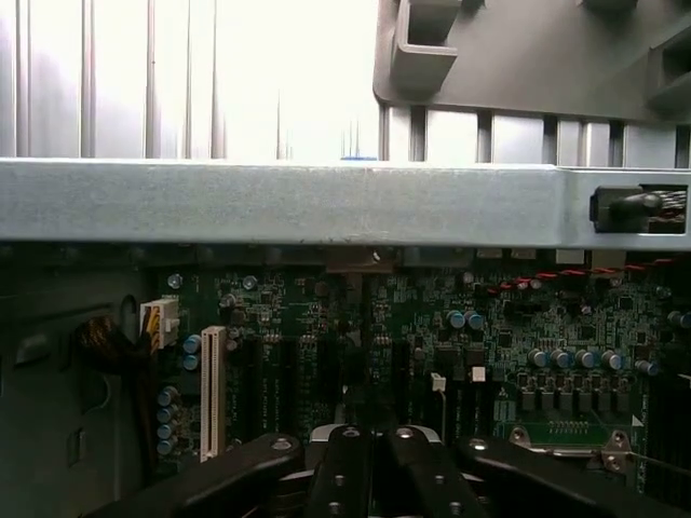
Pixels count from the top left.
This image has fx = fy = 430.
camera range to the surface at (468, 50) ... 245 mm
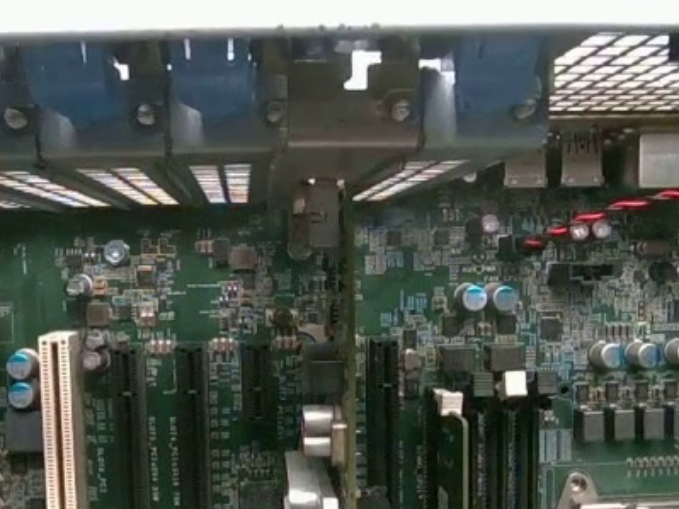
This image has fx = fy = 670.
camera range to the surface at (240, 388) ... 215 mm
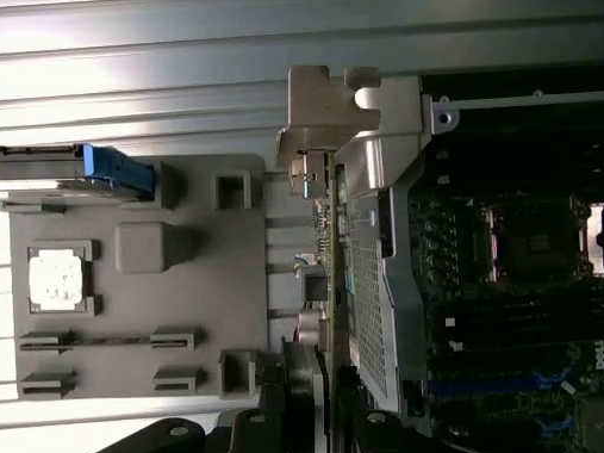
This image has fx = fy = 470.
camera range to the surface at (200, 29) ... 408 mm
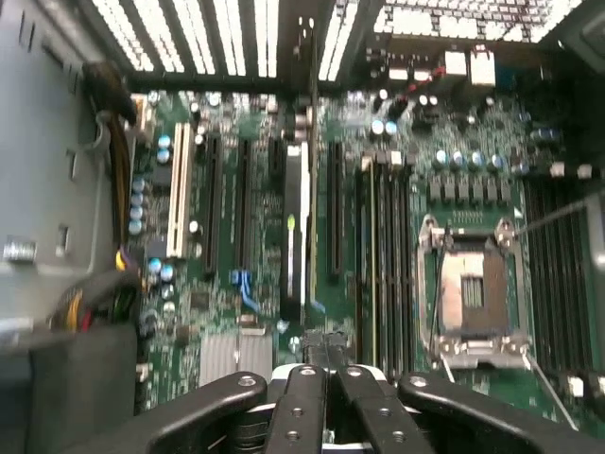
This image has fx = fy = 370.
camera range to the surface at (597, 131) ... 264 mm
